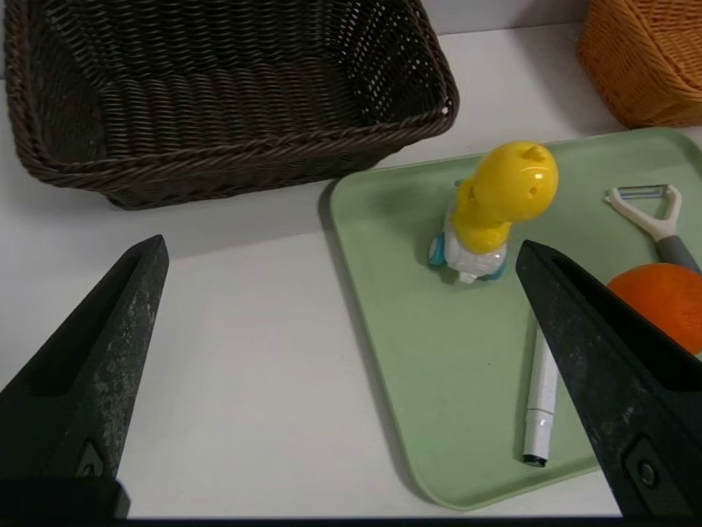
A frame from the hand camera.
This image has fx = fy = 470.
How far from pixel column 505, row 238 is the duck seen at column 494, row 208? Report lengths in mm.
I get 48 mm.

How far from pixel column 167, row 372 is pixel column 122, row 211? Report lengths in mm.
I get 142 mm.

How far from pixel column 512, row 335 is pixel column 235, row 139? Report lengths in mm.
I get 284 mm.

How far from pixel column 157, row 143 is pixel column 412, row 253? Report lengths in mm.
I get 236 mm.

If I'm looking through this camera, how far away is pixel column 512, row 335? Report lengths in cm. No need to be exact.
It's roughly 39 cm from the lens.

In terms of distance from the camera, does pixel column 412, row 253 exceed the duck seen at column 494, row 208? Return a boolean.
true

